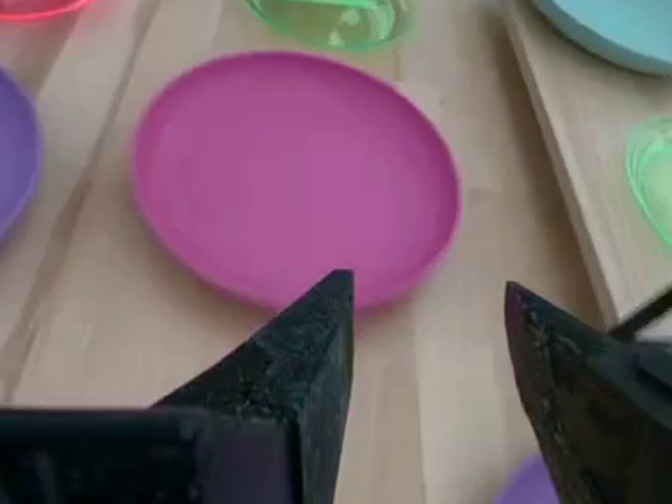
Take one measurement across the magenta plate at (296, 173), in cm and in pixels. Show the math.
Physical span ≈ 19.0 cm
Edges: (134, 180), (458, 180)
Span in pixels = 458 - 134 = 324 px
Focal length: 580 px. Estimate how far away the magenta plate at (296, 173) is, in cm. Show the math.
Depth = focal length · physical span / span in pixels = 580 · 19.0 / 324 = 34.0 cm
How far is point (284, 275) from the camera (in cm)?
30.9
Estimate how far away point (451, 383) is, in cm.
30.3
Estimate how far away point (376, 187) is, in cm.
36.5
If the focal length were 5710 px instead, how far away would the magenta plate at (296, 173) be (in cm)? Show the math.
Depth = focal length · physical span / span in pixels = 5710 · 19.0 / 324 = 334.8 cm
